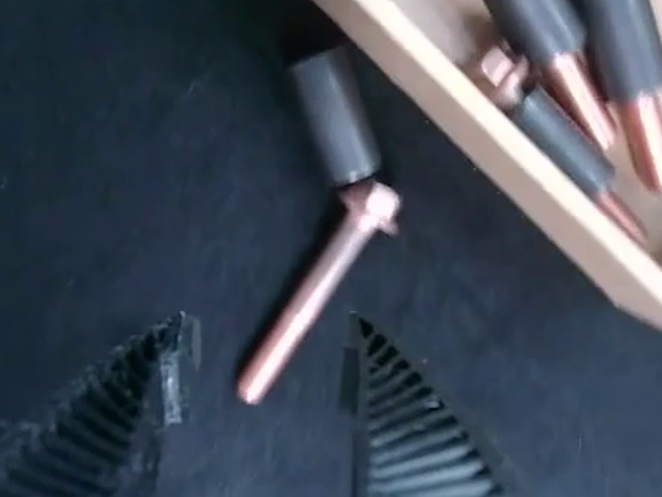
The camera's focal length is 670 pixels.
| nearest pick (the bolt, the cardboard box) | The cardboard box |
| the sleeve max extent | 3.8 cm |
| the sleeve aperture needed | 1.6 cm |
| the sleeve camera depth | 19.0 cm |
